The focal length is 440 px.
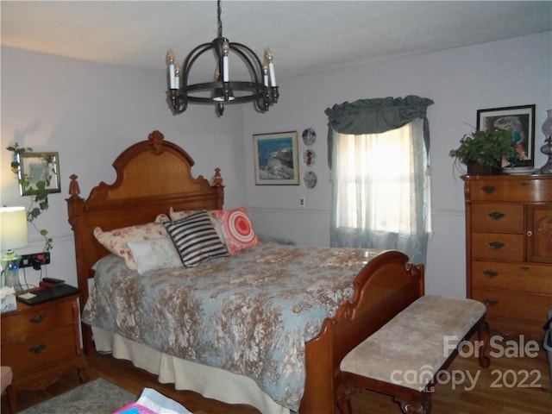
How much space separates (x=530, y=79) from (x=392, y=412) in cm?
279

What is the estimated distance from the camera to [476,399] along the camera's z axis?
8.70 feet

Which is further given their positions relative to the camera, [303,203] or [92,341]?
[303,203]

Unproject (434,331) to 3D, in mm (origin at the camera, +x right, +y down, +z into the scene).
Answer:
(887, 699, 2453)

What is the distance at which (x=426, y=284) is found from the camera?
4.17 m

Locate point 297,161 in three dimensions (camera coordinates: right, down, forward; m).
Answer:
(0.23, -0.50, 4.83)

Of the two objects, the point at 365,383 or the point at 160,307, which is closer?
the point at 365,383

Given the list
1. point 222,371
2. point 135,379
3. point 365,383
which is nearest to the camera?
point 365,383

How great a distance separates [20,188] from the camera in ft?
10.6

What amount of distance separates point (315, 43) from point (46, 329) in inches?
113

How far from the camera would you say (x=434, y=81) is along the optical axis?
3.95m

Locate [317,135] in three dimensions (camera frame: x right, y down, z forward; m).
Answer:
(0.45, -0.76, 4.66)

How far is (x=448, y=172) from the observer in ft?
13.0

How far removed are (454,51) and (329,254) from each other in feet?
6.94

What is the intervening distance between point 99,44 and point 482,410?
3511mm

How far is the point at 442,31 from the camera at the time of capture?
3291mm

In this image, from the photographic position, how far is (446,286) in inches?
160

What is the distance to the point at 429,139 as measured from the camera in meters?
4.01

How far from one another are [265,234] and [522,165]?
2.78 m

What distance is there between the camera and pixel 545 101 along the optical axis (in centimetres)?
349

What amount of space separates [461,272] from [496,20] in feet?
6.94

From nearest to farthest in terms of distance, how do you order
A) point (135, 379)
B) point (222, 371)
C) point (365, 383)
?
point (365, 383)
point (222, 371)
point (135, 379)

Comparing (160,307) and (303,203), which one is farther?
(303,203)
